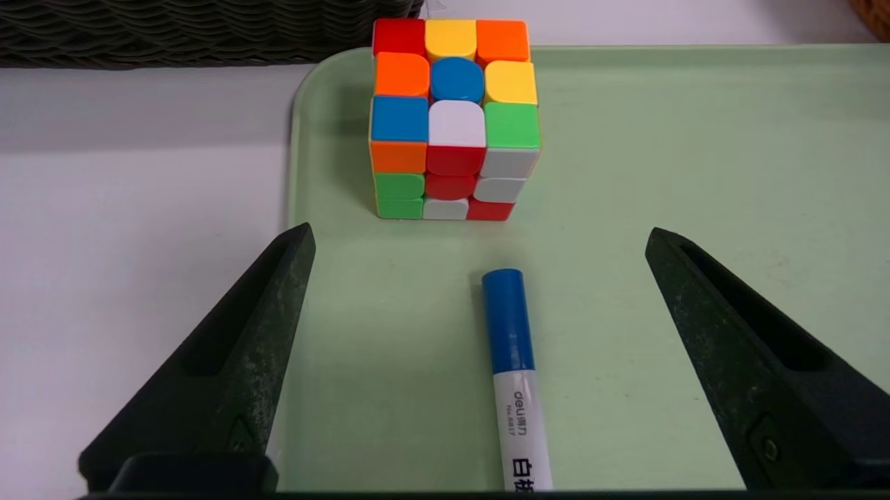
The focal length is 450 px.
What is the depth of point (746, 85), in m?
0.238
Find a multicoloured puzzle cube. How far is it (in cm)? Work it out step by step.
Pixel: (455, 132)
Opposite edges: (371, 119), (537, 120)
Apparent size = sqrt((537 - 371)^2 + (120 - 119)^2) = 166 px
Actual size: about 5.5 cm
Depth = focal length * actual size / apparent size = 450 * 5.5 / 166 = 14.9 cm
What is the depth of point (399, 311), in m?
0.177
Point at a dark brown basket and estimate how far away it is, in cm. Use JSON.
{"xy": [72, 33], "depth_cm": 18.9}
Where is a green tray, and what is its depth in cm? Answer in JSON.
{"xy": [718, 143], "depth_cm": 22.1}
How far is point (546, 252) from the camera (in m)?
0.191
